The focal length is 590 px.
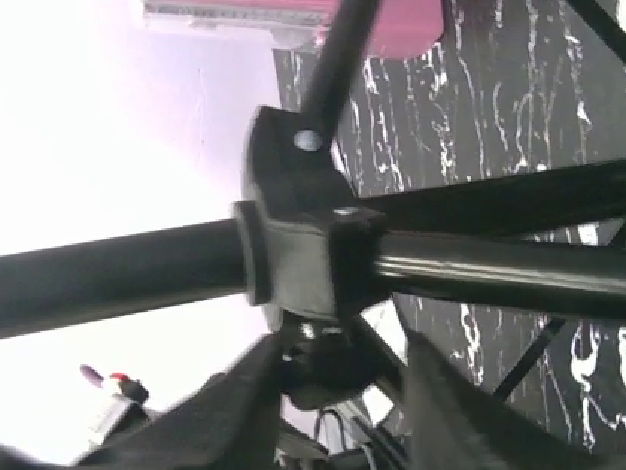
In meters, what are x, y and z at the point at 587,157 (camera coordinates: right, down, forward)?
(0.137, -0.039, 0.284)

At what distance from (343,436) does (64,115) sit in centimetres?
63.0

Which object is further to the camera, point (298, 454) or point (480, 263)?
point (298, 454)

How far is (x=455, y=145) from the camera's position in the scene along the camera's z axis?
0.41 m

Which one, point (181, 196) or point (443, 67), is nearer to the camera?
point (443, 67)

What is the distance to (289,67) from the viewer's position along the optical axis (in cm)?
83.9

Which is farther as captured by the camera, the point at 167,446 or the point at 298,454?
the point at 298,454

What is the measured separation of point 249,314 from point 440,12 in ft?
2.26

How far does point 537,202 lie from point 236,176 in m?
0.84

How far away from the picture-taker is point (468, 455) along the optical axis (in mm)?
70

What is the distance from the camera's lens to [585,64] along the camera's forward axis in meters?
0.28

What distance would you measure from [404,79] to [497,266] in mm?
396

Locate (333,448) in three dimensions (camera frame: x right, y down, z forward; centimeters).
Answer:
(3.0, 31.6, 85.1)

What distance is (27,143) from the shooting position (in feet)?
2.96

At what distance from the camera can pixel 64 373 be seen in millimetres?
933

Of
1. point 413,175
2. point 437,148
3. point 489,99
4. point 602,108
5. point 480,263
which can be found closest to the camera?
point 480,263

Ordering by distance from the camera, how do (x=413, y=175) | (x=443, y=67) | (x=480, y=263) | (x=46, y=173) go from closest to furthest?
(x=480, y=263), (x=443, y=67), (x=413, y=175), (x=46, y=173)

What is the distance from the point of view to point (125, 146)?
935mm

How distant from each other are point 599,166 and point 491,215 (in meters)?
0.04

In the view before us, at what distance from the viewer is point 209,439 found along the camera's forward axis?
0.259 ft

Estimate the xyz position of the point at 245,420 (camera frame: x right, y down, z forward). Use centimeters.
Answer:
(-1.0, 2.9, 9.0)

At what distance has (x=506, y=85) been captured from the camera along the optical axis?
1.119 feet

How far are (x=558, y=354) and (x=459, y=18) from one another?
0.22 metres
